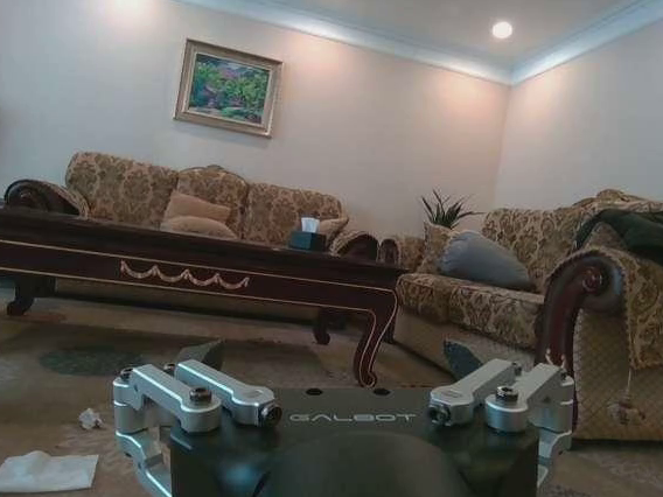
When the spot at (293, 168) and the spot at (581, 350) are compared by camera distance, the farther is the spot at (293, 168).
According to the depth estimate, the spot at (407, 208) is 14 ft from the camera.
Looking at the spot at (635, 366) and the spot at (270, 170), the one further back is the spot at (270, 170).
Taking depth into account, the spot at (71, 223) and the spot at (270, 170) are 8 ft apart.
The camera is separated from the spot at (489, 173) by 15 ft.
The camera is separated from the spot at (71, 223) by 5 ft.
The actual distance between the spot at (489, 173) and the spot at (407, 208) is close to 3 ft.
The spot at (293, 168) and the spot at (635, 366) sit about 10 ft from each other.
